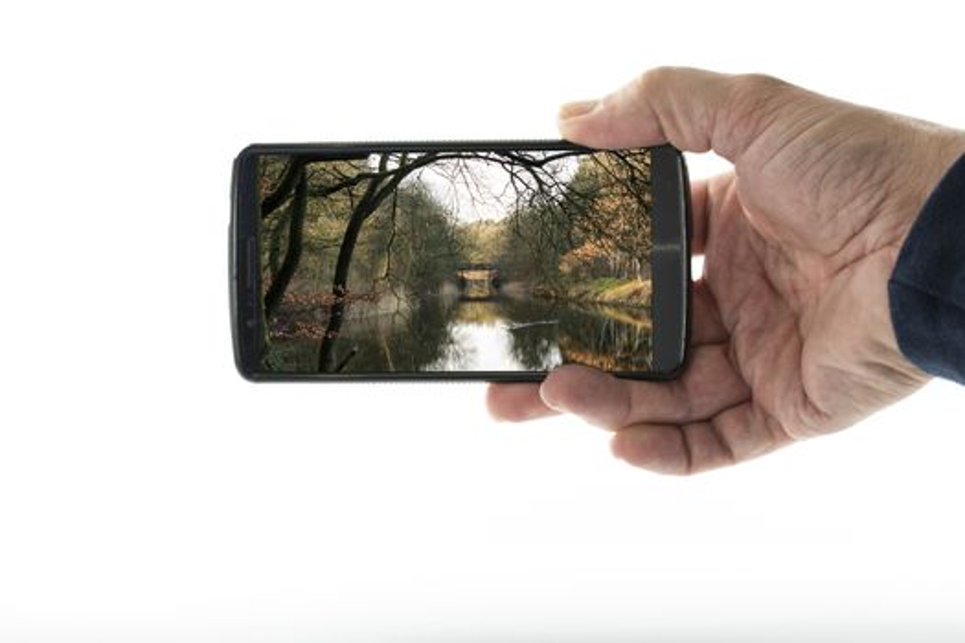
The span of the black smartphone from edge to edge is seventy-six millimetres.
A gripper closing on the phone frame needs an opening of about seventy-five millimetres.
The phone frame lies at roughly five hundred nineteen millimetres from the camera.
